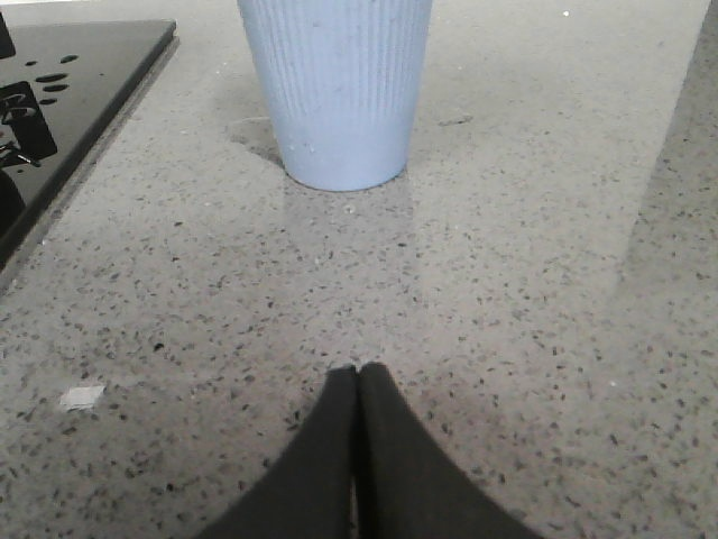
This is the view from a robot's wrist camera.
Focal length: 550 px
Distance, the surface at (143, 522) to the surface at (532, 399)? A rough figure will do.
The surface at (143, 522) and the surface at (532, 399) are 10 cm apart.
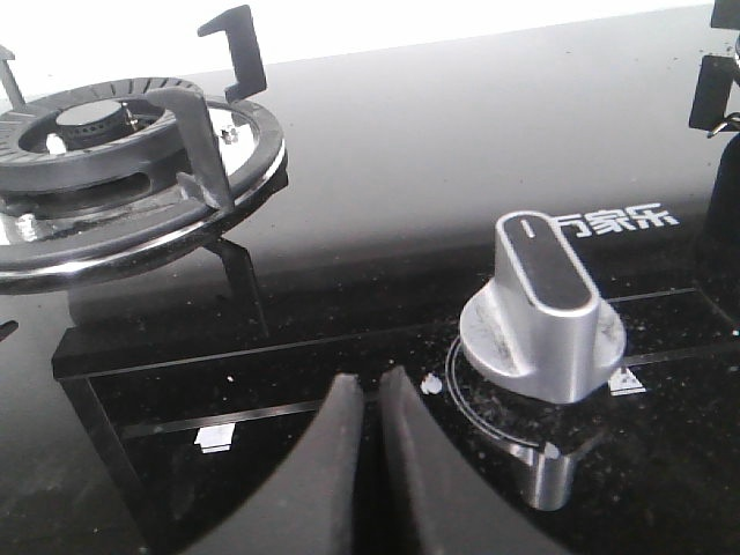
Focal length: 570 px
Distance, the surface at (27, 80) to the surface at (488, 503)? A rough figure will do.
The surface at (27, 80) and the surface at (488, 503) are 62 cm apart.
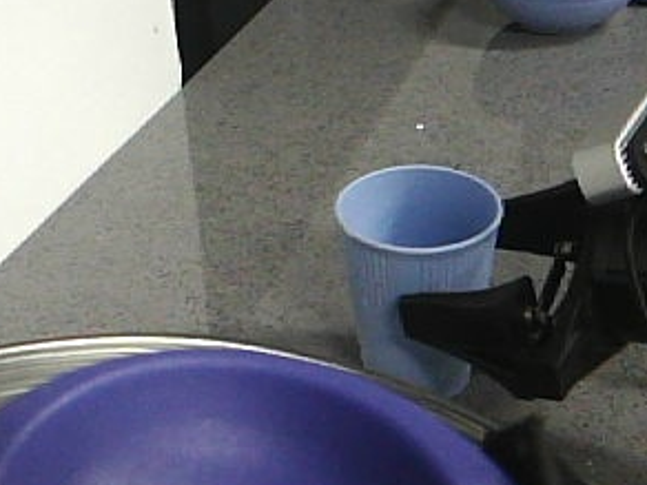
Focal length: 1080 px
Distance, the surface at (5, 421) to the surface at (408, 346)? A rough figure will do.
The surface at (5, 421) and the surface at (408, 346) are 43 cm apart.
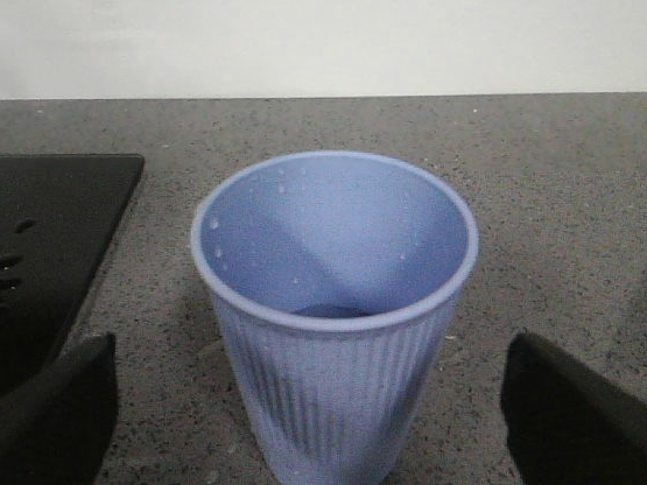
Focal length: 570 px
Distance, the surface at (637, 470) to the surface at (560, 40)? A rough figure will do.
The surface at (637, 470) and the surface at (560, 40) are 44 cm apart.
